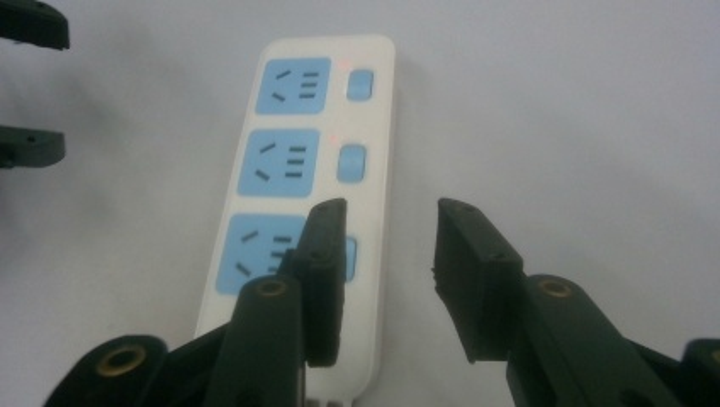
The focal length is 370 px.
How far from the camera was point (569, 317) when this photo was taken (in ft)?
0.202

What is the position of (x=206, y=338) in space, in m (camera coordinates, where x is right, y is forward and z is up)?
(-0.028, 0.066, -0.024)

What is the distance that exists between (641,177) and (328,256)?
16.9 centimetres

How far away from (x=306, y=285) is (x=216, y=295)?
8.9cm

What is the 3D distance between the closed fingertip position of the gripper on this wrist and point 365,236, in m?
0.037

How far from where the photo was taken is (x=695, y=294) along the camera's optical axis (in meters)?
0.150

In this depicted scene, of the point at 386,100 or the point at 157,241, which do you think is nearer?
the point at 386,100

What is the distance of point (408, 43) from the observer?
0.719ft

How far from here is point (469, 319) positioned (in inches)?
3.07

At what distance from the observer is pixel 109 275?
7.42 inches

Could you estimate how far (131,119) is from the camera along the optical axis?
227mm

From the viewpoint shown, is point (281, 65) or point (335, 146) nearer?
point (335, 146)

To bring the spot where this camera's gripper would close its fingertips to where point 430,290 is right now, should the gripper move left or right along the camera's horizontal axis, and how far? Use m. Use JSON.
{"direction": "right", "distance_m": 0.023}

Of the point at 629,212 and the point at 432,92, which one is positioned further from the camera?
the point at 432,92

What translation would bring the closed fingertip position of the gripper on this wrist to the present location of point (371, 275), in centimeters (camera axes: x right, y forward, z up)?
(-0.4, 3.0, -2.1)

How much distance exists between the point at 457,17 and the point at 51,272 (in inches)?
10.56

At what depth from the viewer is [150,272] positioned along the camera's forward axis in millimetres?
187

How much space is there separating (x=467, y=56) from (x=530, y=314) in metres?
0.180

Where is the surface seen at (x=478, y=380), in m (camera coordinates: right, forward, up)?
(0.048, 0.149, -0.072)

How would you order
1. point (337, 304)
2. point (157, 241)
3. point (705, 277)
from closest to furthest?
point (337, 304)
point (705, 277)
point (157, 241)

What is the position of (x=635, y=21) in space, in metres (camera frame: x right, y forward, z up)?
(0.154, 0.204, 0.101)

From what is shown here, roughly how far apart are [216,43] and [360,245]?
0.180 m

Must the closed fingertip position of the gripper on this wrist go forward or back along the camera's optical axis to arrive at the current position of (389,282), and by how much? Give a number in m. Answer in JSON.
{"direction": "forward", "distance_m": 0.056}

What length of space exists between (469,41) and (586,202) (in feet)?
0.366

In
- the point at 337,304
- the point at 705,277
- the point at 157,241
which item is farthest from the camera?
the point at 157,241

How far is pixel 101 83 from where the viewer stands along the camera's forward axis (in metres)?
0.242

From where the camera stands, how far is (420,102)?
202 millimetres
